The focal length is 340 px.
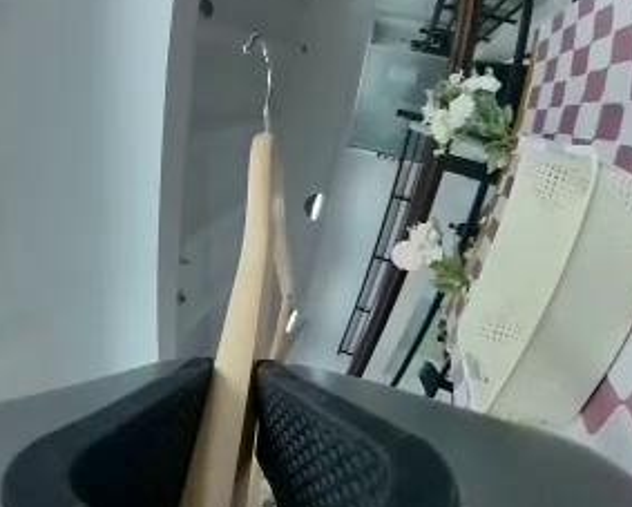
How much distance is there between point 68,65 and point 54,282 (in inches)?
64.95

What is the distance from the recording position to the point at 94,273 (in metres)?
1.938

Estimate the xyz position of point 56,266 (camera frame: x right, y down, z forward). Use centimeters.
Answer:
(-187.8, 16.5, 203.1)

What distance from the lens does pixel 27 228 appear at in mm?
1912

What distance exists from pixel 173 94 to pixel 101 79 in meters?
0.460

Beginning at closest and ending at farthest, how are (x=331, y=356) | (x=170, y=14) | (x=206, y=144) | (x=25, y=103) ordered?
(x=170, y=14) < (x=25, y=103) < (x=206, y=144) < (x=331, y=356)

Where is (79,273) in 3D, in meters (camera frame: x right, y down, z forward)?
(-1.618, 0.193, 1.984)

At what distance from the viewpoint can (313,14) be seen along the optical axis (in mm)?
4703

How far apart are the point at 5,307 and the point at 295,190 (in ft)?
15.309

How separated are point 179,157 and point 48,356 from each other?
242.1cm

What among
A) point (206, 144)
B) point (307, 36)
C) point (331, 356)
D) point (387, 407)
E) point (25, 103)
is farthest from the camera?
point (331, 356)

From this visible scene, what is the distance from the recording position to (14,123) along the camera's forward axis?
5.215 feet

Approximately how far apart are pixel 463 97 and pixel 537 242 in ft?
0.998

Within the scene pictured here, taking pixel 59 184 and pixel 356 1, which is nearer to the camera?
pixel 59 184

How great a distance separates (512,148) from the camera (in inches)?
25.12

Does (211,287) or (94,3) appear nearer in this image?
(94,3)

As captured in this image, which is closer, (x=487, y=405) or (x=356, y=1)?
(x=487, y=405)

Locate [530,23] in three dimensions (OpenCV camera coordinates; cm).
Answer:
(80.2, -75.5, 97.2)

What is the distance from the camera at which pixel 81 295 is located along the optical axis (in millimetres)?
2073

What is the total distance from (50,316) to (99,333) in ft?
1.904

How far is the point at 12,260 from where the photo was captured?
1962 millimetres

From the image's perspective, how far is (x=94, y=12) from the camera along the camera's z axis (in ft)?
3.883

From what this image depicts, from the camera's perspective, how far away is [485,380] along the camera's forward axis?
51.8 cm
